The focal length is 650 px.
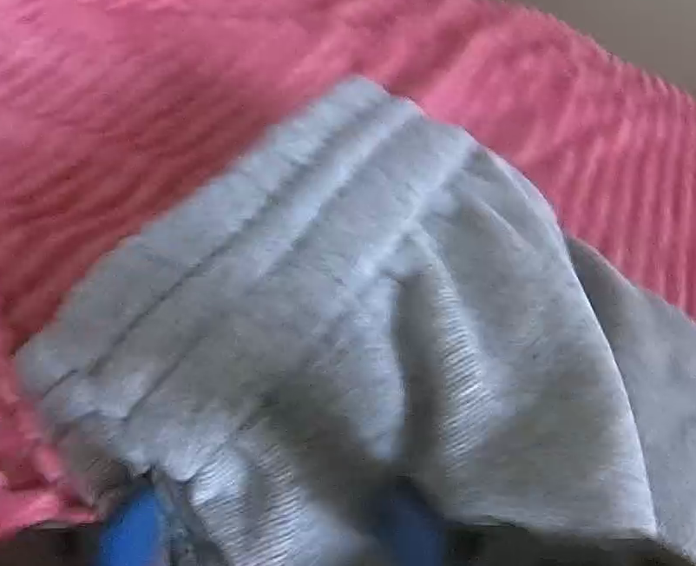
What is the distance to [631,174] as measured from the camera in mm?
318

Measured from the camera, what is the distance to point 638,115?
0.37 metres

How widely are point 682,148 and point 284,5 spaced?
263 mm

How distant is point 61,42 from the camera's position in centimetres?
28.9

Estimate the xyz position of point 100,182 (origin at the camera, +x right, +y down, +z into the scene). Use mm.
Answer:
(-94, -40, 236)

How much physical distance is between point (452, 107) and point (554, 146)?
0.06 metres

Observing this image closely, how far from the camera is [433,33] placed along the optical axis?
397mm

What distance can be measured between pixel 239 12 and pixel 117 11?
3.01 inches

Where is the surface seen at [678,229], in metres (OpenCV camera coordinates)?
(0.166, -0.029, 0.294)

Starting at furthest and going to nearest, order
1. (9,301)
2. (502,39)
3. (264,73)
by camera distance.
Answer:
1. (502,39)
2. (264,73)
3. (9,301)

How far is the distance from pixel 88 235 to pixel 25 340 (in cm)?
6.2

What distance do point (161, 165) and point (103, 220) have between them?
0.04 metres

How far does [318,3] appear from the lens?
15.83 inches

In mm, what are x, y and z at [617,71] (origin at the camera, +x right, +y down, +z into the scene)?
(190, -149, 409)

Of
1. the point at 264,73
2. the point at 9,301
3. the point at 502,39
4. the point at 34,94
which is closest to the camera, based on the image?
the point at 9,301

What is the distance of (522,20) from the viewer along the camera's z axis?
0.43 m

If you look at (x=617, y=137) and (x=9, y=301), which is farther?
(x=617, y=137)

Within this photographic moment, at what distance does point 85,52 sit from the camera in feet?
0.96

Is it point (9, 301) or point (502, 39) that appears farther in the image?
point (502, 39)

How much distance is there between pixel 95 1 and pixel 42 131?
0.11 m

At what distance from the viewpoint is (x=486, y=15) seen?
1.417 ft

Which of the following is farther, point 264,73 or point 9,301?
point 264,73

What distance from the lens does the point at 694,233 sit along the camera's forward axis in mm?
298
